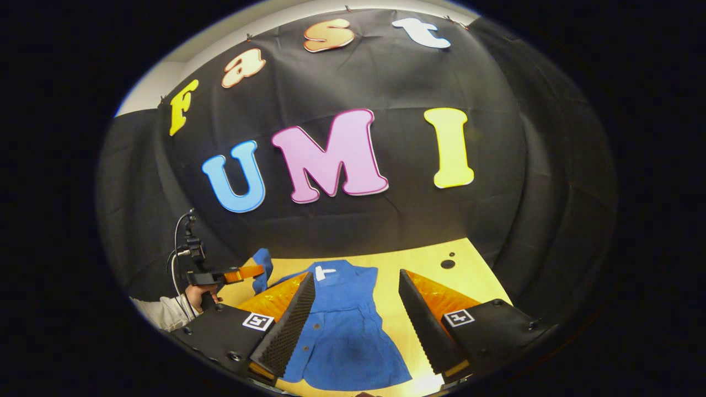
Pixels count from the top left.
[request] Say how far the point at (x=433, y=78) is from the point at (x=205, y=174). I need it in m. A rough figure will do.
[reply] approx. 1.08 metres
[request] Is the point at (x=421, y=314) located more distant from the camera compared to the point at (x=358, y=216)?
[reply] no
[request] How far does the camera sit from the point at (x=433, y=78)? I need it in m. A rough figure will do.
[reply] approx. 0.42 metres
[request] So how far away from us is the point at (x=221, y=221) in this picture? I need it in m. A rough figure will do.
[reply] approx. 0.74 metres
